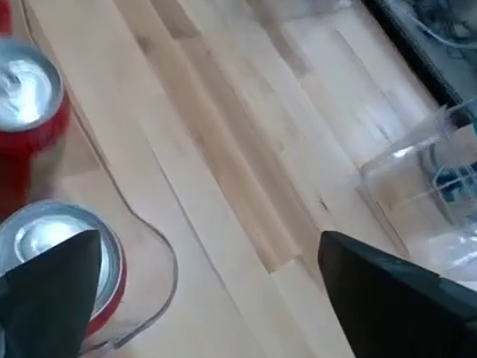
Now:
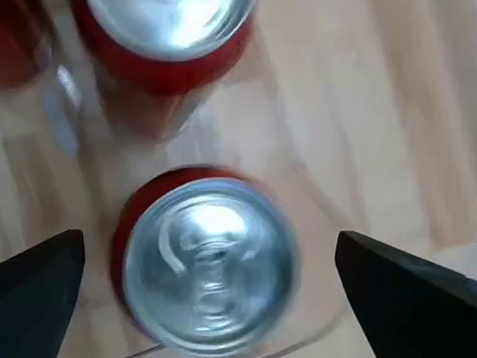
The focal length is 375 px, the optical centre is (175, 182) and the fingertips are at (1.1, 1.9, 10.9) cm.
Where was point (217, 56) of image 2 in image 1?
[51, 126]
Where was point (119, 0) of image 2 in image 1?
out of view
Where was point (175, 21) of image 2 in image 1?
[14, 109]
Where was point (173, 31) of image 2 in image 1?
[13, 115]
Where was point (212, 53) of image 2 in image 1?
[45, 122]
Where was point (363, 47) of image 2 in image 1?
[178, 137]
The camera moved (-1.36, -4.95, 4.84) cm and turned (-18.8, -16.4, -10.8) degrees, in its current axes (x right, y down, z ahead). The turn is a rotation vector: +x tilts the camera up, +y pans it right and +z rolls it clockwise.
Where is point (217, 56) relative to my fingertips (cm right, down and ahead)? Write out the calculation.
Match in image 1: (51, 126)
Lens distortion: small
Corrected for the turn = (51, 126) rotated by (18.8, 16.4, 10.8) degrees = (181, -20)
Disparity in y = -20 - 56 = -76 px
Pixels from centre = -20 - 182 = -202 px
Depth = (focal length × move down - pixels from centre × move ahead) / disparity = (375 × (-4.95) - (-202) × 4.84) / (-76) = (-1856.25 - (-977.68)) / (-76) = -878.57 / (-76) = 11.6 cm
Right of the camera = (x - centre x) × depth / focal length = (217 - 175) × 11.6 / 375 = 1.3 cm
Down from the camera = (y - centre y) × depth / focal length = (56 - 182) × 11.6 / 375 = -3.9 cm
Offset = (right, down, depth) - fingertips = (1.3, -3.9, 11.6) - (1.1, 1.9, 10.9) = (0.2, -5.8, 0.7) cm
Between the fingers? no
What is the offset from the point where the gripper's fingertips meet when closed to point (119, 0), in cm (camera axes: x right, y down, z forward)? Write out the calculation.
Match in image 1: out of view, so can't triangulate
Estimated depth ≈ 11.2 cm
Right of the camera = (x - centre x) × depth / focal length = (119 - 175) × 11.2 / 375 = -1.7 cm
Down from the camera = (y - centre y) × depth / focal length = (0 - 182) × 11.2 / 375 = -5.4 cm
Offset = (right, down, depth) - fingertips = (-1.7, -5.4, 11.2) - (1.1, 1.9, 10.9) = (-2.8, -7.3, 0.3) cm
Between the fingers? no
